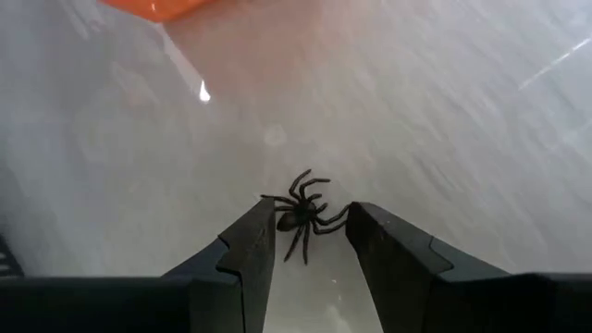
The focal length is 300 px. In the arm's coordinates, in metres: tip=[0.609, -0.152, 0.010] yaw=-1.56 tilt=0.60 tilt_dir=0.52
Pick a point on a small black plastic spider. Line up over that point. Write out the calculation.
Small black plastic spider: at (304, 215)
Spot straight below the gripper: (322, 217)
Offset right in the picture ~ -0.005 m
Offset up in the picture ~ 0.001 m
Picture right, in the arm's axes = (cos(yaw), sin(yaw)) = (cos(-1.56), sin(-1.56)) = (0.011, -1.000)
Picture up, in the arm's axes = (-sin(yaw), cos(yaw)) = (1.000, 0.011)
Move = offset right * picture right + offset up * picture up = -0.005 * (0.011, -1.000) + 0.001 * (1.000, 0.011) = (0.001, 0.005) m
New position = tip + move = (0.609, -0.152) + (0.001, 0.005) = (0.610, -0.147) m
Length of the move = sqrt(0.001**2 + 0.005**2) = 0.005 m
Lined up before moving (within 0.02 m)? 0.005 < 0.02, so yes
